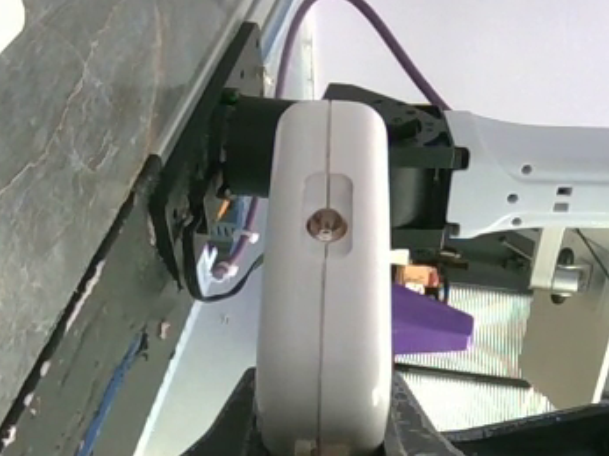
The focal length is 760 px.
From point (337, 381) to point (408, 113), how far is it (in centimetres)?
36.2

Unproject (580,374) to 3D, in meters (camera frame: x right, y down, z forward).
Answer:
(0.402, 0.214, 1.073)

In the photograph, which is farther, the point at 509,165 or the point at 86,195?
the point at 509,165

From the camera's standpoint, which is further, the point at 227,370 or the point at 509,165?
the point at 227,370

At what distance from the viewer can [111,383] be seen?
372 mm

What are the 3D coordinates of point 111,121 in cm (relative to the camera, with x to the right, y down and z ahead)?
(-8.7, -4.7, 35.0)

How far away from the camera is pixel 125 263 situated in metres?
0.38

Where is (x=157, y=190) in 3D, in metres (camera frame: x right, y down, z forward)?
(-0.077, -0.019, 0.406)

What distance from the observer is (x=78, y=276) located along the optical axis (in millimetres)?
332

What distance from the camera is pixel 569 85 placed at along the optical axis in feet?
2.46

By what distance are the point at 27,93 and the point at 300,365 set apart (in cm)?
22.0

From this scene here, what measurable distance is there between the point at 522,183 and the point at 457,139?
0.148 feet

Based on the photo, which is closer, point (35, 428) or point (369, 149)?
point (369, 149)

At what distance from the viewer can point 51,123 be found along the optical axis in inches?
11.73

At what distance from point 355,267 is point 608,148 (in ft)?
1.27

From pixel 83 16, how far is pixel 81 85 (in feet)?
0.09

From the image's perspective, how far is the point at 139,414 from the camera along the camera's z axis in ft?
1.34

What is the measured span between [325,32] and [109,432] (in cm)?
50.8

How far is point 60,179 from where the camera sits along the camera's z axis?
0.31 m

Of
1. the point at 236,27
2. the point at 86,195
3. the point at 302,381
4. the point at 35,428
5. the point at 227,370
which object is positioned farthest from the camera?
the point at 227,370

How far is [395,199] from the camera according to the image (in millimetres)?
435

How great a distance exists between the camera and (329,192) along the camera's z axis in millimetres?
102

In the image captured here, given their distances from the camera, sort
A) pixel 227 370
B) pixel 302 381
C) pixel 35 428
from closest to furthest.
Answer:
pixel 302 381
pixel 35 428
pixel 227 370
